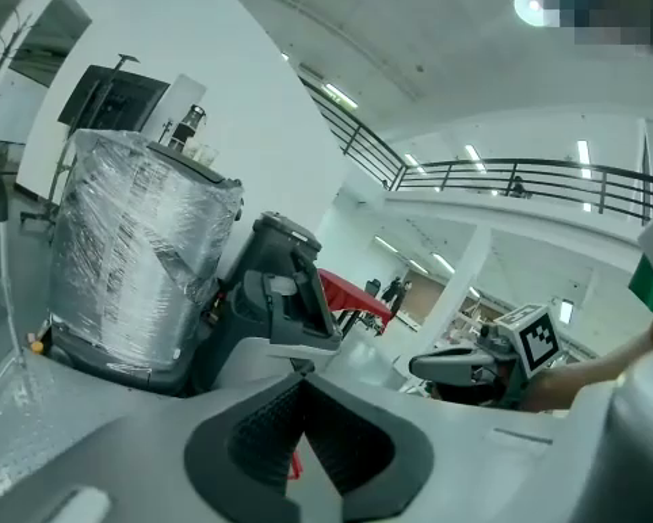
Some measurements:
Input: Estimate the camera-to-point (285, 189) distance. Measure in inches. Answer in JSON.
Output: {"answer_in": 85.3}
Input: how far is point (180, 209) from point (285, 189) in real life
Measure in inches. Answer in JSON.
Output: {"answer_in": 67.6}
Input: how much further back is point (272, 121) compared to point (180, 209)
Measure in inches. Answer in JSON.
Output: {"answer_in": 53.0}
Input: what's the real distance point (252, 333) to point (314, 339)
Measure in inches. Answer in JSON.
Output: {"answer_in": 10.5}
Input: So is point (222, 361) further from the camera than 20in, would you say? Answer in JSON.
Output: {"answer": true}
